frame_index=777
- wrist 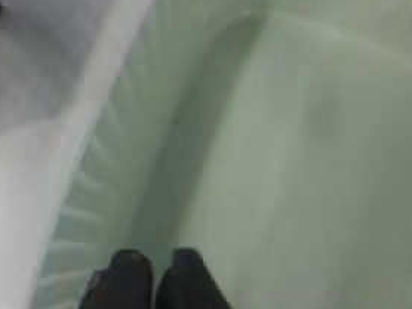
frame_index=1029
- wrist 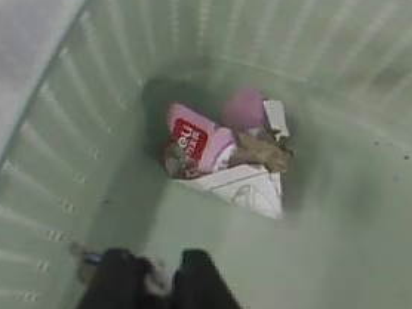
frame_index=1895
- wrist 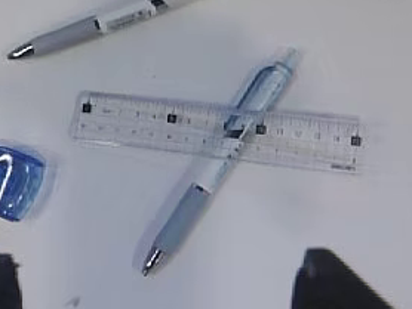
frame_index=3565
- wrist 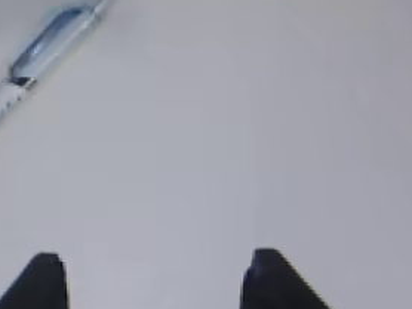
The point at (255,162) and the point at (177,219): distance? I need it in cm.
4.9
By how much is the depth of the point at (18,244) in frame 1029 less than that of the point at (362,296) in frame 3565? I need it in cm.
17.2
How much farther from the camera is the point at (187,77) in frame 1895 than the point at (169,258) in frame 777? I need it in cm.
11.3
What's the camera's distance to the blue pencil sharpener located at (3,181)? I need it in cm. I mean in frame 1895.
38.5
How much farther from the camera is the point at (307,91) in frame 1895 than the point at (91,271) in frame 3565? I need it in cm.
5.6
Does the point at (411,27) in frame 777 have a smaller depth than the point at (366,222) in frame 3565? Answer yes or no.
yes
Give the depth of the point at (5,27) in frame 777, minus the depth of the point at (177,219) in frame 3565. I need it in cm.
-5.2
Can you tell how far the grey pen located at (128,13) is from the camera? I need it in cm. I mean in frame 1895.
40.8
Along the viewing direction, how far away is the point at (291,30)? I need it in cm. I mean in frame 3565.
37.0
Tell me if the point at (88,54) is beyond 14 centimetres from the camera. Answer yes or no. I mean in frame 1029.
yes
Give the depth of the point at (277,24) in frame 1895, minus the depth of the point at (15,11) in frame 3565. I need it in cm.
7.6
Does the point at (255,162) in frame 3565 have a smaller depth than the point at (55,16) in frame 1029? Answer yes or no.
no
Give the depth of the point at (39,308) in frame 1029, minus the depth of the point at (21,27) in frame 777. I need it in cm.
-6.3
